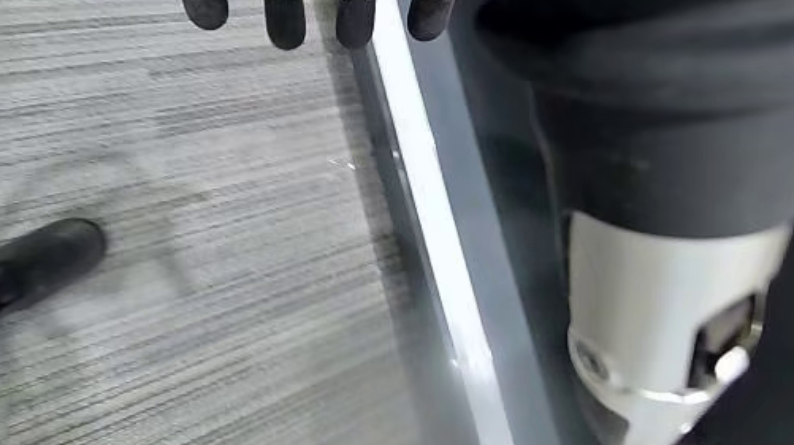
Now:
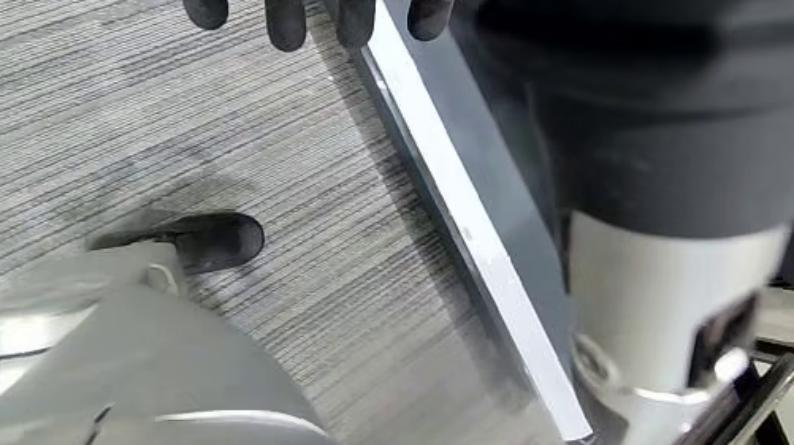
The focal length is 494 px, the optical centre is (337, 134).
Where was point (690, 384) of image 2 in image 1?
on the gripper
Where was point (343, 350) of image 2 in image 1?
out of view
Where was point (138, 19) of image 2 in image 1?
[182, 79]
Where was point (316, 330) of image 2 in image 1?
[279, 432]
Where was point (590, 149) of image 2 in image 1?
on the gripper
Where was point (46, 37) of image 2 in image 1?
[91, 77]
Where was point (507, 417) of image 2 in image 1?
out of view
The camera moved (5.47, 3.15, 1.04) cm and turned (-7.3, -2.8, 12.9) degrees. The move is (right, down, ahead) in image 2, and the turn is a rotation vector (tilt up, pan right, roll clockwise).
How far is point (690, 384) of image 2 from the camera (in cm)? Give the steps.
Same point in image 1: it moves with the camera, so can't triangulate
Estimated depth ≈ 7.7 cm
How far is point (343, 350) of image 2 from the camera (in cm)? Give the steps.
Same point in image 1: out of view, so can't triangulate
Estimated depth ≈ 57.2 cm
